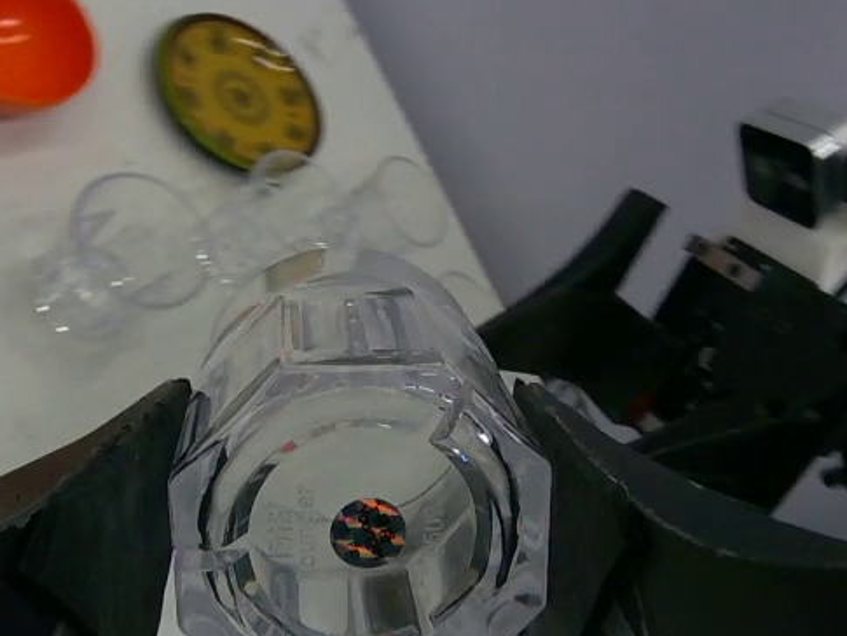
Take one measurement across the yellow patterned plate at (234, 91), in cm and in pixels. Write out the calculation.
Real size ≈ 13.7 cm
Edge pixels: (170, 26), (294, 150)
Apparent size = √((294 − 170)² + (150 − 26)²) = 175 px
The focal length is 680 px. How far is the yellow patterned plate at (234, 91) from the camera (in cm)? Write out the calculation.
Depth = focal length × real size ÷ apparent size = 680 × 13.7 ÷ 175 = 53.2 cm
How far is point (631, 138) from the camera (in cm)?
69.7
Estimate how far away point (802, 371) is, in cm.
24.2
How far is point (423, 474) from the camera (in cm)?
11.5
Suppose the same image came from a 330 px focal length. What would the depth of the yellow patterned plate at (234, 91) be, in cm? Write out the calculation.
Depth = focal length × real size ÷ apparent size = 330 × 13.7 ÷ 175 = 25.8 cm
